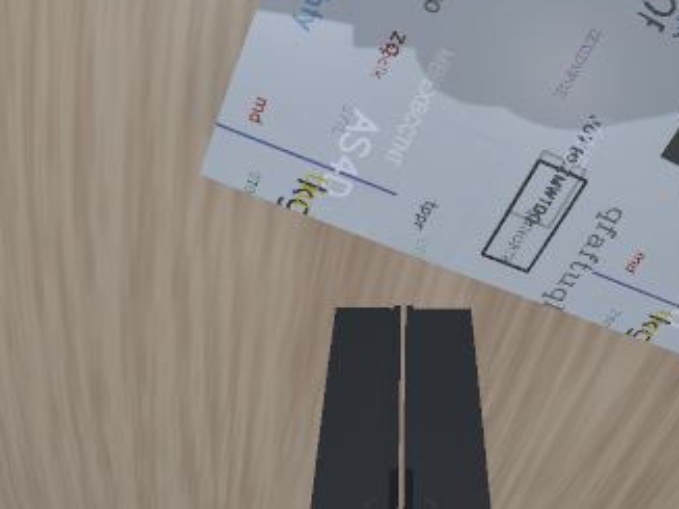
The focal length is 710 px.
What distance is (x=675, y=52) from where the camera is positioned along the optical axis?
0.213 m

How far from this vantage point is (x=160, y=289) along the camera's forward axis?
324 millimetres

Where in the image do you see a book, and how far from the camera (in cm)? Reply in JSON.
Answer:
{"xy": [545, 69], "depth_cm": 22.3}

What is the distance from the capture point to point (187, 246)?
1.009 ft

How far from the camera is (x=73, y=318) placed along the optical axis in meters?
0.341
